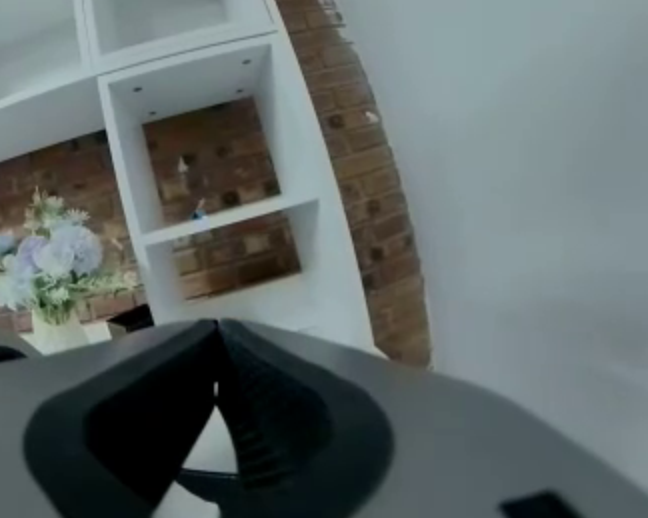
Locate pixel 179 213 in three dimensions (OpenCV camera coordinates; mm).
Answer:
(-318, -93, 618)

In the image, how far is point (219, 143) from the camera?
2.025ft

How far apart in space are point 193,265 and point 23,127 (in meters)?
0.46

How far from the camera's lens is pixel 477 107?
50.8 cm

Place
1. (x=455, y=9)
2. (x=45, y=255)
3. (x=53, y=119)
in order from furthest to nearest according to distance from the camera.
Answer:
(x=455, y=9), (x=53, y=119), (x=45, y=255)

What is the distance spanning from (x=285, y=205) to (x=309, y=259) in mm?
178

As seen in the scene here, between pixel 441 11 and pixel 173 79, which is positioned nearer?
pixel 173 79

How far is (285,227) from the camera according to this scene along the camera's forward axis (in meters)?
0.70

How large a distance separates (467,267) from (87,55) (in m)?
0.82

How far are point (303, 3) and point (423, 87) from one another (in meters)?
0.41

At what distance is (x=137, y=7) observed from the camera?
43.4 cm

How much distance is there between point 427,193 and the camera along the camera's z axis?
2.392 feet

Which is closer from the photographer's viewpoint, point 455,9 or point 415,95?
point 455,9

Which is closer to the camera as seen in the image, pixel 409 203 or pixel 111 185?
pixel 111 185

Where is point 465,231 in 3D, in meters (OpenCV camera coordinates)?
(0.300, -0.049, 0.666)

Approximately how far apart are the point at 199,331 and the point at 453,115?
626mm

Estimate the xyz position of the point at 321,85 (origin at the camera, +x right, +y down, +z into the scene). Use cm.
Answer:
(1.4, -42.5, 68.7)

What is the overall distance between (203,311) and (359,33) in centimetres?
76.8

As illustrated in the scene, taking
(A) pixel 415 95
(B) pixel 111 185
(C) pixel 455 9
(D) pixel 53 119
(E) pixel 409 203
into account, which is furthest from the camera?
(E) pixel 409 203

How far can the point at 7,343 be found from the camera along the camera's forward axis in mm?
139

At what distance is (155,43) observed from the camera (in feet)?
0.97

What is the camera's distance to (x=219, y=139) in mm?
616

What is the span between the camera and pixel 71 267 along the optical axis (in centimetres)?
23.9
